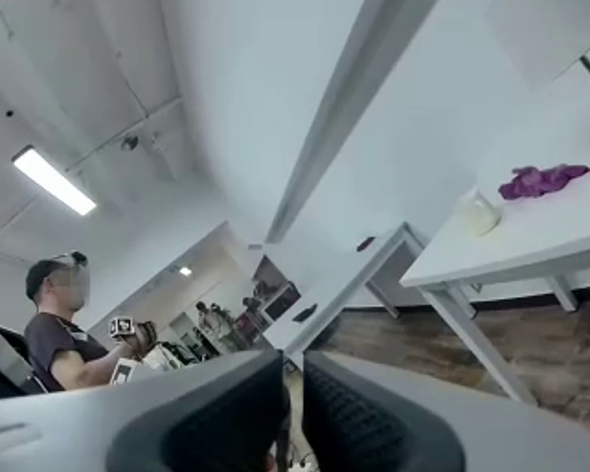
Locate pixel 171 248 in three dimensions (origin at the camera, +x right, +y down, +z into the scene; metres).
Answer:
(-1.717, 0.193, 3.681)

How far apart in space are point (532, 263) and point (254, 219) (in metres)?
3.10

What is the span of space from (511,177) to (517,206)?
9.53 inches

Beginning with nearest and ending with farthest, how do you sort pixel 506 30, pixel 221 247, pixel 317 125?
pixel 506 30, pixel 317 125, pixel 221 247

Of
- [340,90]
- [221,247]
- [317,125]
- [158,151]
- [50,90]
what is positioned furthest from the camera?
[221,247]

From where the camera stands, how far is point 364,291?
8.470 ft

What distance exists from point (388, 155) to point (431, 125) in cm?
30.9

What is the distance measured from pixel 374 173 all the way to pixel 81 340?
152.2 centimetres

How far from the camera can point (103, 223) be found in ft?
11.46

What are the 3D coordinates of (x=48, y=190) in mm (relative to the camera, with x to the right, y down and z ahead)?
(-2122, -364, 1898)

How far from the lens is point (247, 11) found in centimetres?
110.5

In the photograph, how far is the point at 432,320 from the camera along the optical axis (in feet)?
6.03

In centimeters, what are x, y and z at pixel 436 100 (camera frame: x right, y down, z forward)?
(53.7, -50.8, 90.8)

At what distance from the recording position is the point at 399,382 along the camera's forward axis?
3.26 inches

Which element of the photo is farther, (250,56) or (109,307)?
(109,307)

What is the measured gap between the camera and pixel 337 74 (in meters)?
1.05

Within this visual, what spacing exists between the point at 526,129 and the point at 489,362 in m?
0.77

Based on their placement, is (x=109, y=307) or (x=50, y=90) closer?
(x=50, y=90)

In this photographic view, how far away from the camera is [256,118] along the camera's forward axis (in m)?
1.74

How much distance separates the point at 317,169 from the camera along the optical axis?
189.8 cm

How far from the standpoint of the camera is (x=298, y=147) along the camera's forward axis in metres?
1.59

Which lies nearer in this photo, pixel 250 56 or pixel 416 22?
pixel 416 22

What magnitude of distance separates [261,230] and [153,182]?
1.82 metres
